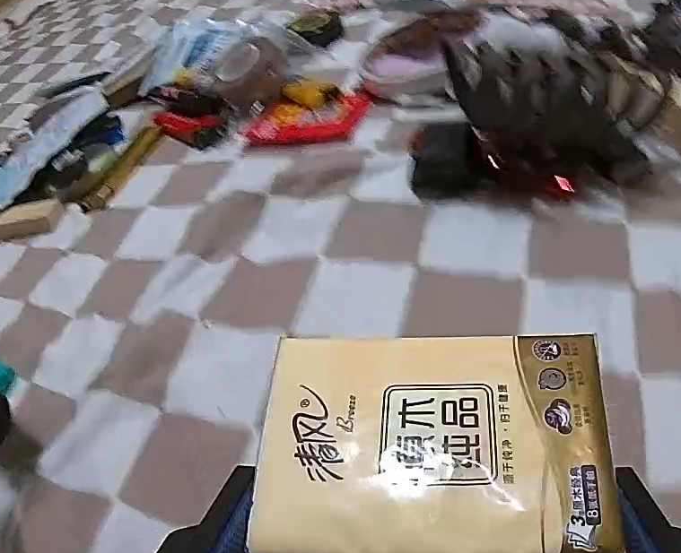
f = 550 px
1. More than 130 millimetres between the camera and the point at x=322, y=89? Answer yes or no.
Yes.
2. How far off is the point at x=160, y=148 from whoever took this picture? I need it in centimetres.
33.6 centimetres.
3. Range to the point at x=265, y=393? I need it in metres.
0.179 metres.
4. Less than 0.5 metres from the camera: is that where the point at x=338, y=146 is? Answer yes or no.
Yes.
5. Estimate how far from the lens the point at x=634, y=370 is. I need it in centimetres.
15.2 centimetres.
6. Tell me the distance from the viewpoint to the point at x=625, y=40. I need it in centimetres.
24.2 centimetres.
